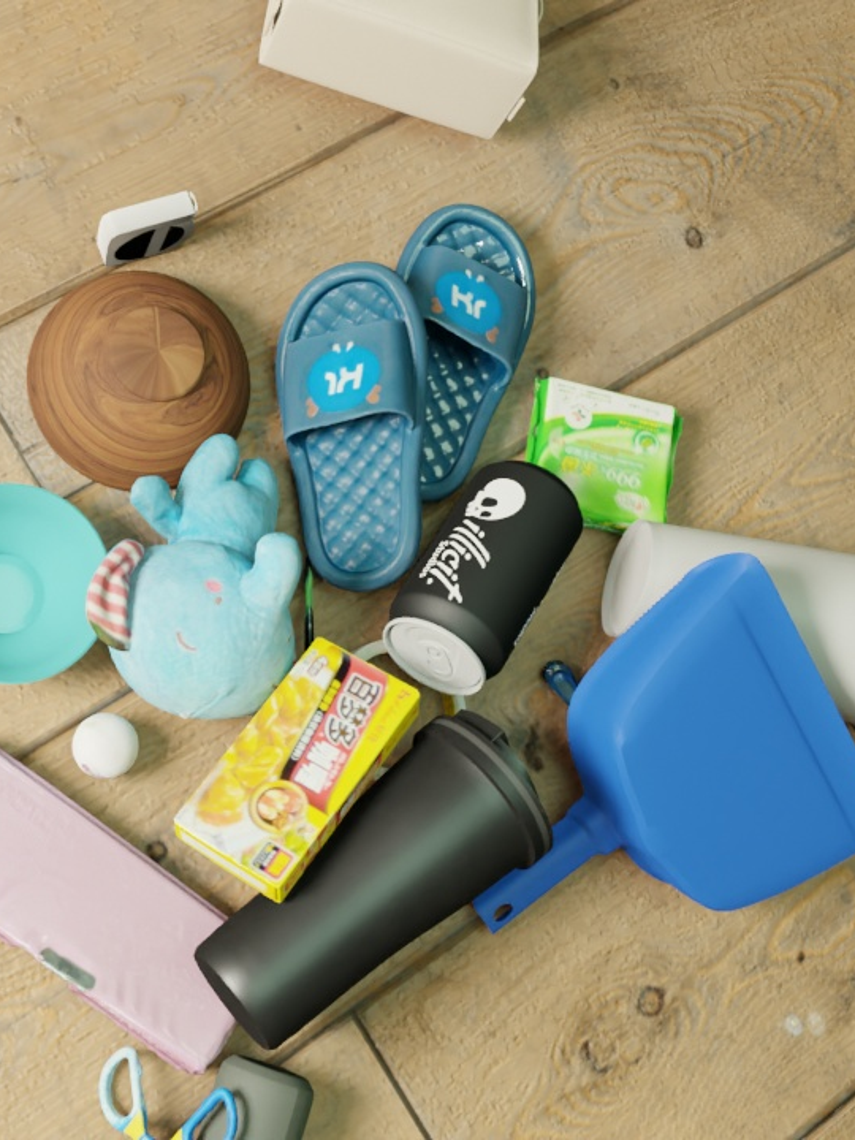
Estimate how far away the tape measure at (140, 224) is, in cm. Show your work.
Edge pixels: (95, 243), (198, 211)
True size across the line of sight ≈ 6.9 cm
Apparent size = √((198 − 95)² + (243 − 211)²) = 108 px
Focal length ≈ 1450 px
Depth = focal length × true size / apparent size = 1450 × 6.9 / 108 = 92.6 cm
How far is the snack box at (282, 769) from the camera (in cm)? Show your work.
Edge pixels: (378, 666), (222, 868)
True size across the line of sight ≈ 15.0 cm
Apparent size = √((378 − 222)² + (868 − 666)²) = 255 px
Depth = focal length × true size / apparent size = 1450 × 15.0 / 255 = 85.3 cm
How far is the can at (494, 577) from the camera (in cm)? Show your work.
Edge pixels: (544, 469), (417, 682)
True size across the line of sight ≈ 16.0 cm
Apparent size = √((544 − 417)² + (682 − 469)²) = 248 px
Depth = focal length × true size / apparent size = 1450 × 16.0 / 248 = 93.5 cm
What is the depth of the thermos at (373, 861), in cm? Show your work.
Edge pixels: (210, 987), (522, 763)
True size across the line of sight ≈ 22.8 cm
Apparent size = √((522 − 210)² + (987 − 763)²) = 384 px
Depth = focal length × true size / apparent size = 1450 × 22.8 / 384 = 86.1 cm
